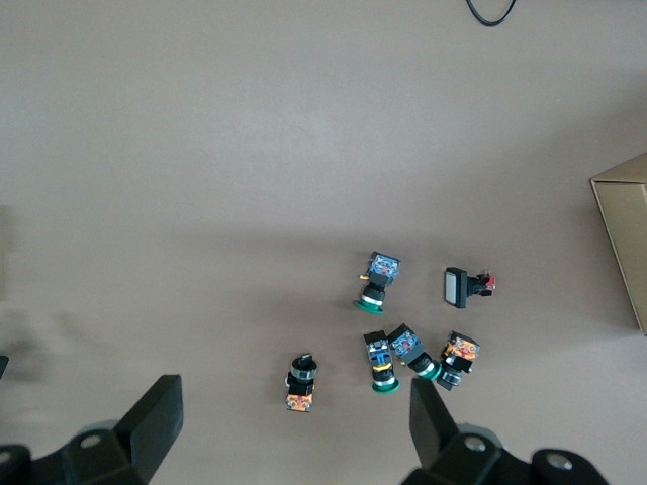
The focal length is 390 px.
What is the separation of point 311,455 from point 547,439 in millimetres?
357

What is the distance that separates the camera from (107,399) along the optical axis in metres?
0.557

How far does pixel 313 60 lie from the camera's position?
49.5 cm

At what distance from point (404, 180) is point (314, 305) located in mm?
210

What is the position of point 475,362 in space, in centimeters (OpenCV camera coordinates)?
(21.7, 17.2, 56.5)

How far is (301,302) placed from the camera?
0.543m

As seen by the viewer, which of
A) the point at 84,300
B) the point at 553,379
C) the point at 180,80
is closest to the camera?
the point at 180,80

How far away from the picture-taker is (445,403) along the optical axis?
0.574 m

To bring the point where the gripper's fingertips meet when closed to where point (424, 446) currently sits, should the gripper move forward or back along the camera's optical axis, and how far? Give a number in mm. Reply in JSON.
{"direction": "back", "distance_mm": 36}

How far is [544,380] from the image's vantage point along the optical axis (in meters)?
0.573

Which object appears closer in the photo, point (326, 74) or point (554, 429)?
point (326, 74)

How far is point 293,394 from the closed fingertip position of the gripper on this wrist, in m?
0.400

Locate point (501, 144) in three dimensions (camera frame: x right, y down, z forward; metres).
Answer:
(0.234, -0.132, 0.518)

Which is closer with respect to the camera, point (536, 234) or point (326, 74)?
point (326, 74)

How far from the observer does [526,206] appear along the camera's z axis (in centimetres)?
53.1

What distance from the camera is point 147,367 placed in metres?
0.551

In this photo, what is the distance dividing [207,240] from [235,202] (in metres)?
0.064

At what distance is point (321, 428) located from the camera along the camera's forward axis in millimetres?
574

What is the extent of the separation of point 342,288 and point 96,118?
15.33 inches

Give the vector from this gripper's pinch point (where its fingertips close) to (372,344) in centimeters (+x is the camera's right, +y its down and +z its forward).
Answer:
(7.3, 7.4, 35.9)

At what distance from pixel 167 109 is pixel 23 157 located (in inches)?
7.77

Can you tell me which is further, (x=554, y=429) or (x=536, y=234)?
(x=554, y=429)

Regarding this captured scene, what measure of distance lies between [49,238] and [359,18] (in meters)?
0.498

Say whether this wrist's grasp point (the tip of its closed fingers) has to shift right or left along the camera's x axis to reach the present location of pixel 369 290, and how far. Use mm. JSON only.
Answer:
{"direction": "right", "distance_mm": 68}

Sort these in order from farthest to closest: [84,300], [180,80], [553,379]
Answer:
[553,379], [84,300], [180,80]

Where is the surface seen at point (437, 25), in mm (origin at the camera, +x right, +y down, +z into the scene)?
(141, -278, 493)

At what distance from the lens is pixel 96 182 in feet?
1.671
